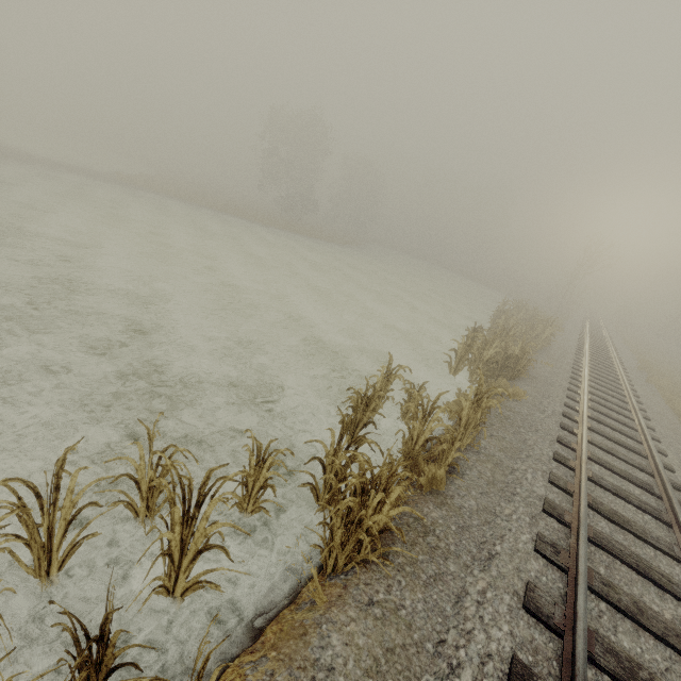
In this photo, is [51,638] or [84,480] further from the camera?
[84,480]

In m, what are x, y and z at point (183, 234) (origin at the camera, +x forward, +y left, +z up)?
(19.83, 9.14, 6.17)

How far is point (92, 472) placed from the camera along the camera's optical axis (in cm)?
459

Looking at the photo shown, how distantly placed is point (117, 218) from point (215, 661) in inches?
820

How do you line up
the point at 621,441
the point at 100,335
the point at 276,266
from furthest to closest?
the point at 276,266 > the point at 621,441 > the point at 100,335

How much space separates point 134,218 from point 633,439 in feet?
79.6

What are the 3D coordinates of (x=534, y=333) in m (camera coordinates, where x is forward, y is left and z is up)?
(18.31, -10.44, 0.37)

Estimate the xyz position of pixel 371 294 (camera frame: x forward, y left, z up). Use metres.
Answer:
(20.84, -1.92, 2.83)

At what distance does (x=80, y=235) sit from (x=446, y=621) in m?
17.0

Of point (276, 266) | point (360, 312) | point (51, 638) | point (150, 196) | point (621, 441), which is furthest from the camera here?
point (150, 196)

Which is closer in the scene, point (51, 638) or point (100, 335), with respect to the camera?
point (51, 638)

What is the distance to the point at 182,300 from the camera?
431 inches

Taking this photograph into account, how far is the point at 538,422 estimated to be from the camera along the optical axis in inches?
336

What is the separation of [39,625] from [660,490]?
394 inches

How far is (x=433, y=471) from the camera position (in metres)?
5.23

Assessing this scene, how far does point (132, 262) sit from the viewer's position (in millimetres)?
12766

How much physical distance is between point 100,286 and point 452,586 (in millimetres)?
11174

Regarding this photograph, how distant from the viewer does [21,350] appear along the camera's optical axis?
638 cm

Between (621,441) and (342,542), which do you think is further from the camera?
(621,441)

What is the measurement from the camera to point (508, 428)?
25.9 feet

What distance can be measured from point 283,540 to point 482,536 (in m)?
2.69
